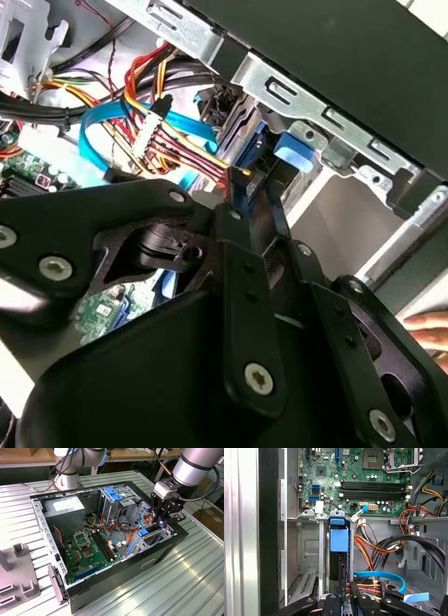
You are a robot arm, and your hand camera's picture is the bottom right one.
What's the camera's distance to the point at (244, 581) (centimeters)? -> ~31.9 cm
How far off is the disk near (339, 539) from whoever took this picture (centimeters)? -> ~16.3 cm
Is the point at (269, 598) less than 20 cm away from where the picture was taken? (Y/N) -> Y
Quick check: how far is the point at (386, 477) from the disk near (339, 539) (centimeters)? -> ~21.7 cm
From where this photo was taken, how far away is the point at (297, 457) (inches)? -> ~11.4 in
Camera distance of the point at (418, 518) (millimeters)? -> ~274 mm
